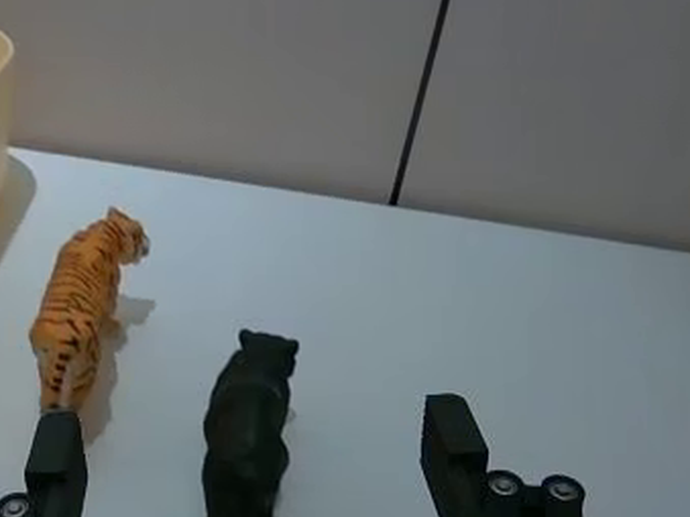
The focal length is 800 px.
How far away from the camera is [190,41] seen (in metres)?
0.418

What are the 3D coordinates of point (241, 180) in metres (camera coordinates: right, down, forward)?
(-0.061, -0.046, 0.466)

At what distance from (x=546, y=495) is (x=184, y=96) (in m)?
0.336

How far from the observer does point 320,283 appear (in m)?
0.399

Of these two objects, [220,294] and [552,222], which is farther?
[552,222]

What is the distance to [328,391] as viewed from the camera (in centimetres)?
33.6

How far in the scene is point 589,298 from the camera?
1.418 feet

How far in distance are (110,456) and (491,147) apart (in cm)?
27.4

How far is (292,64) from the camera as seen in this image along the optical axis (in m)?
0.427

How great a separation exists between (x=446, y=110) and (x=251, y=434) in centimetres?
25.4

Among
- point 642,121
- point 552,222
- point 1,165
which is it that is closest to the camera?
point 1,165

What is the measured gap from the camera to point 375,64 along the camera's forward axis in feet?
1.405

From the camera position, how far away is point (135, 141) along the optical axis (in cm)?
45.2

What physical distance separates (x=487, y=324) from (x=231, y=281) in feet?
0.411

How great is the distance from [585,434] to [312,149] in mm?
209

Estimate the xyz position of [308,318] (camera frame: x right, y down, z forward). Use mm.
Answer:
(-18, 28, 374)

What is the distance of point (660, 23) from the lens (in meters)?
0.419

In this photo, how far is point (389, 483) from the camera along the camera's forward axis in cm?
30.0

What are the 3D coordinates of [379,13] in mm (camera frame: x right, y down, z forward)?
(17, -125, 412)

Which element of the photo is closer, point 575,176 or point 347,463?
point 347,463

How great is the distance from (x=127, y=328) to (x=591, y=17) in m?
0.273

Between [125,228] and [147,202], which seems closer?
[125,228]

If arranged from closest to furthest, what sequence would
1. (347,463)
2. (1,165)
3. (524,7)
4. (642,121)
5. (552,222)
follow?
(347,463) < (1,165) < (524,7) < (642,121) < (552,222)
